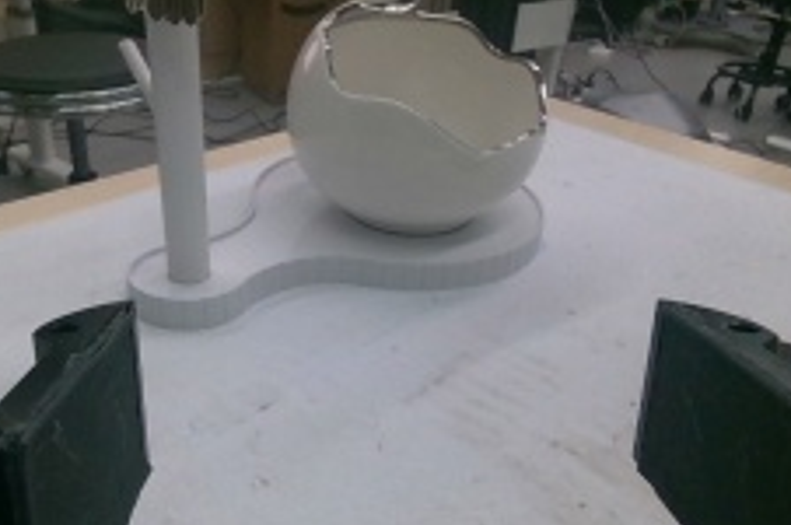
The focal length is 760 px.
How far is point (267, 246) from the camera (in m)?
0.39
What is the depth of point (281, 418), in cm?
29.4
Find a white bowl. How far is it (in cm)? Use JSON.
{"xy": [404, 141], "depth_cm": 34.7}
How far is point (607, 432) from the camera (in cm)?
29.6
